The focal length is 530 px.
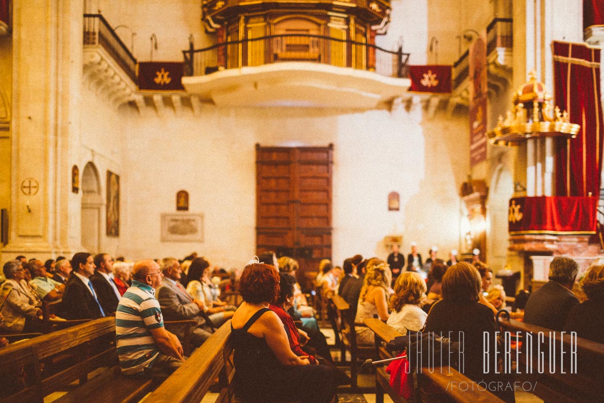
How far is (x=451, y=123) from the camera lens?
15945 millimetres

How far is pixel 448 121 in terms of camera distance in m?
15.9

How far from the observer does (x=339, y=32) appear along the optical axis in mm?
14641

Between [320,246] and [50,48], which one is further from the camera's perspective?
[320,246]

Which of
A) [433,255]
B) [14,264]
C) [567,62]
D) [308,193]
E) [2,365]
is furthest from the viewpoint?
[308,193]

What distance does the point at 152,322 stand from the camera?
3773mm

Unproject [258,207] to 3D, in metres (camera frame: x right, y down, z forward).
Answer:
(-1.27, 0.17, 15.59)

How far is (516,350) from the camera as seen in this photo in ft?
14.2

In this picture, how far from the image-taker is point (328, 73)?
13477mm

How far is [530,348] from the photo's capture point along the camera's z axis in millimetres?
4066

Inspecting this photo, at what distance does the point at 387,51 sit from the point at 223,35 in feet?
15.5

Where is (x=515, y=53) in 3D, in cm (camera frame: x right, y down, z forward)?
(453, -315, 1131)

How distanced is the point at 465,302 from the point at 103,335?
9.75ft

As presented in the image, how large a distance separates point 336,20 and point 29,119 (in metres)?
8.20

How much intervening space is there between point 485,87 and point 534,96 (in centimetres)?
236

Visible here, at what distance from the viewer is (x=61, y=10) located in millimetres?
11078

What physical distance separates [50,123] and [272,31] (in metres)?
6.40

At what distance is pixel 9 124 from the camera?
36.8 feet

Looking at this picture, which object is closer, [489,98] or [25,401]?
[25,401]

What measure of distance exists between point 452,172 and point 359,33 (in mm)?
4909

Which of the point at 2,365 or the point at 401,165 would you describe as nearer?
the point at 2,365

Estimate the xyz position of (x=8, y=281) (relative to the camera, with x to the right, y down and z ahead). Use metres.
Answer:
(-3.22, 0.88, 5.83)

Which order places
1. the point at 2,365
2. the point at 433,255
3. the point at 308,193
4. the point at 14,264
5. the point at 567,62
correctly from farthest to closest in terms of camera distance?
the point at 308,193 > the point at 433,255 > the point at 567,62 > the point at 14,264 > the point at 2,365
